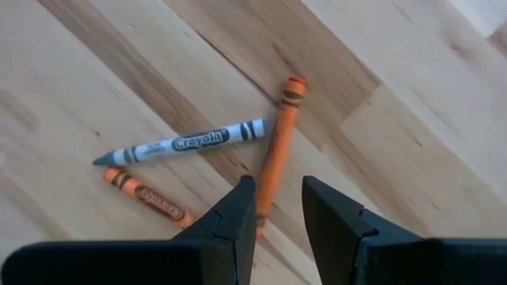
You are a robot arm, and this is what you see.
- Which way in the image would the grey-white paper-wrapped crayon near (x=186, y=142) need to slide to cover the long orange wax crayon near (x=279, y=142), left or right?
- right
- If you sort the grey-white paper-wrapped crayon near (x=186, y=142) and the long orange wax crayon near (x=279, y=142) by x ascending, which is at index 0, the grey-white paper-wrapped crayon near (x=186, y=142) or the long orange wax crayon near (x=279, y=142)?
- the grey-white paper-wrapped crayon
